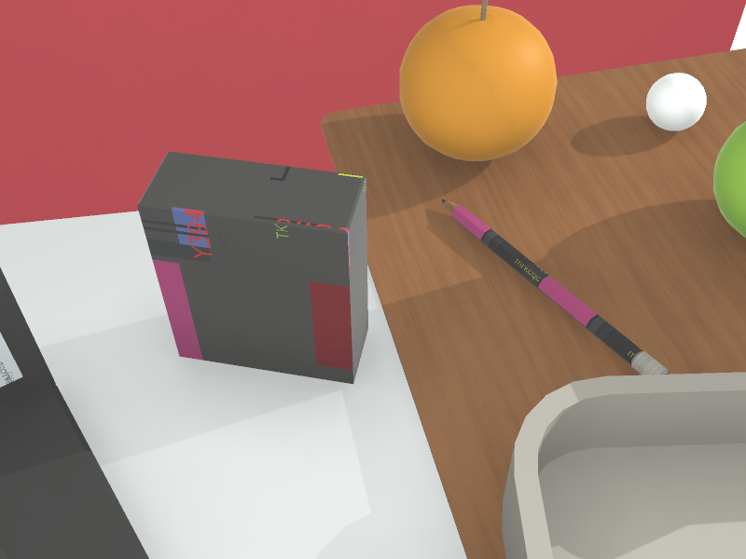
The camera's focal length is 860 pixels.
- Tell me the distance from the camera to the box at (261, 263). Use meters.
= 0.291
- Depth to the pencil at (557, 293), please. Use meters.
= 0.354
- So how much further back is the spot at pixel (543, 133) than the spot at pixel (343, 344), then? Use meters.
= 0.122
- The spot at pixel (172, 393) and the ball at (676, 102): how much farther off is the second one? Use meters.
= 0.086
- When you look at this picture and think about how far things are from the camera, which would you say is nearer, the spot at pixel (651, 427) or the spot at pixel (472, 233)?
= spot at pixel (651, 427)
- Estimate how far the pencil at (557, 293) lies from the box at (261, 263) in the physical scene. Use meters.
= 0.130
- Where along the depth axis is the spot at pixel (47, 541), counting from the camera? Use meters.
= 0.277
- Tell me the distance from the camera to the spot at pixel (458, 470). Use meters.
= 0.306
